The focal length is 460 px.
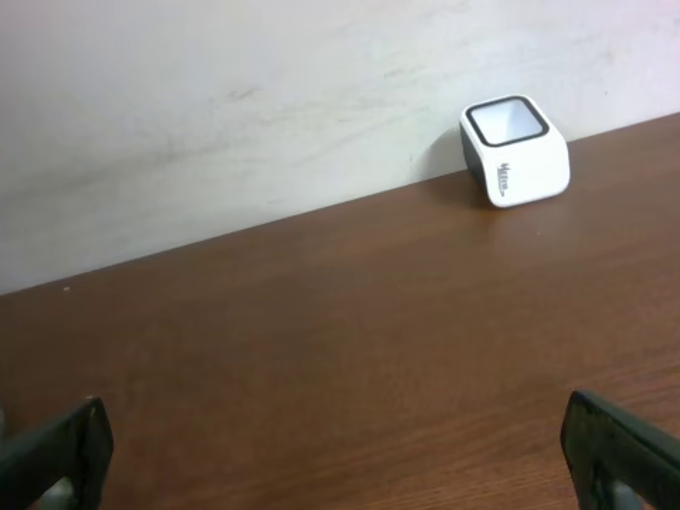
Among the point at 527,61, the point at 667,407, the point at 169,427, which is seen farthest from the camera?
the point at 527,61

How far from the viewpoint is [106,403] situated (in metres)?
0.396

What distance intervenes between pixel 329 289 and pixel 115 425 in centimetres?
22.0

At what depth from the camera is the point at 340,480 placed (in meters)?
0.277

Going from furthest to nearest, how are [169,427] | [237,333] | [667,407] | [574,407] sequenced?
[237,333] → [169,427] → [667,407] → [574,407]

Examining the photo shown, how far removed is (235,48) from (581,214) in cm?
42.5

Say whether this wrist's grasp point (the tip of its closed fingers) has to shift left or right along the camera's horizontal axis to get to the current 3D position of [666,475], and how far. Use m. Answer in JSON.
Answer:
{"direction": "right", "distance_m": 0.047}

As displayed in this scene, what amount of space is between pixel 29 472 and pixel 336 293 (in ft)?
1.249

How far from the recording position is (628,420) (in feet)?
0.254

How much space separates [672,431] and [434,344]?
0.512 feet

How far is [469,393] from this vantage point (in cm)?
30.9

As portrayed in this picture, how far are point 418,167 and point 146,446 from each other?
0.461 m

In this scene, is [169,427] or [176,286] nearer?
[169,427]

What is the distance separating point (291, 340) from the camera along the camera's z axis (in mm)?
406

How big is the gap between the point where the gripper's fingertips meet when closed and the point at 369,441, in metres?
0.220

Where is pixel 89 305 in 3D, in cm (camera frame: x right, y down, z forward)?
(-30.9, 6.2, 56.5)

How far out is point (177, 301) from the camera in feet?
1.696

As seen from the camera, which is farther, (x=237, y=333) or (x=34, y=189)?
(x=34, y=189)

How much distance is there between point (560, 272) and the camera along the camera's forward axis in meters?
0.393

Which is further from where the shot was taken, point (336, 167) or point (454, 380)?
point (336, 167)

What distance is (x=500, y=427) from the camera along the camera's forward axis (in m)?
0.281

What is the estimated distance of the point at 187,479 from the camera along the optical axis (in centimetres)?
30.6

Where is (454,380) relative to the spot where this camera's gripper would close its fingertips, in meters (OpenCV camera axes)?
(0.081, 0.054, 0.227)

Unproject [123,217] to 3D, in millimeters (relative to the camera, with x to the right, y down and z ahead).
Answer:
(-294, -51, 623)

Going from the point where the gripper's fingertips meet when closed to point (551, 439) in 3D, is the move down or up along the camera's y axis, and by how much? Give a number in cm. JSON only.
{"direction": "down", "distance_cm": 7.4}

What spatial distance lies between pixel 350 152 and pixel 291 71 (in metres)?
0.124

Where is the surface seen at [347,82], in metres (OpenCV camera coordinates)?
(0.009, -0.213, 0.568)
